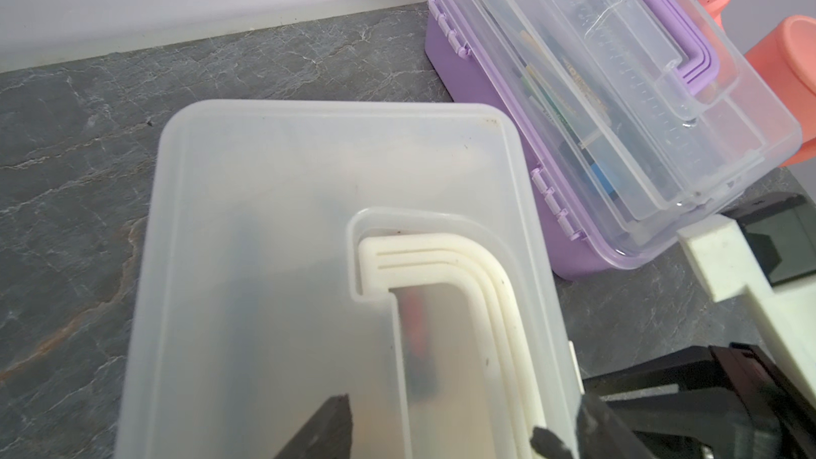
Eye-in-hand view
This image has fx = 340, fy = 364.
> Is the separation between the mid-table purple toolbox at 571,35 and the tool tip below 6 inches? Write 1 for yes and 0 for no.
0
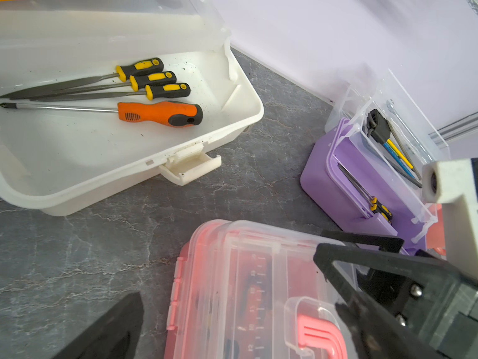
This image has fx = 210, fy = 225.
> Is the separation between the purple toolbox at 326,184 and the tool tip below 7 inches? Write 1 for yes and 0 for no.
0
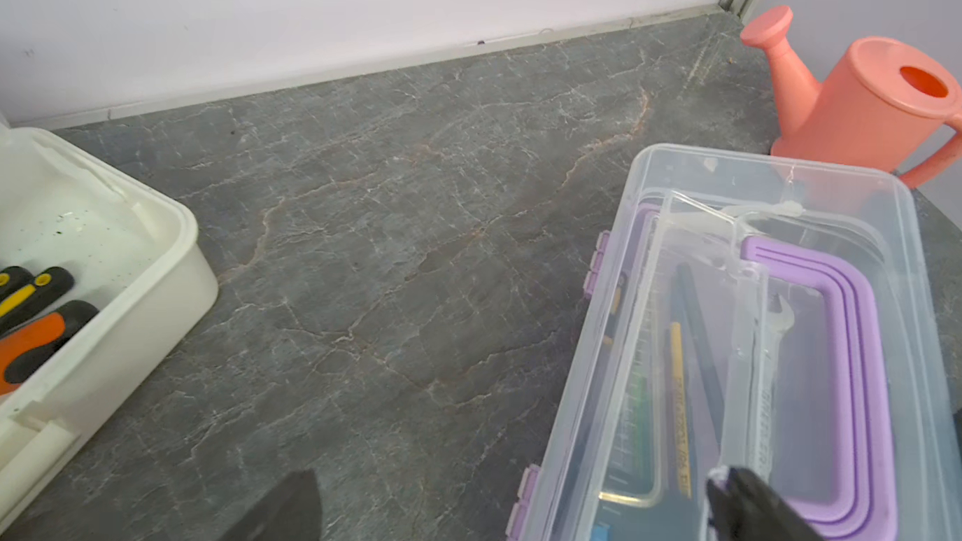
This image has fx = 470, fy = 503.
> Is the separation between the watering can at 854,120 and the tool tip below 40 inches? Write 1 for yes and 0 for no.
1
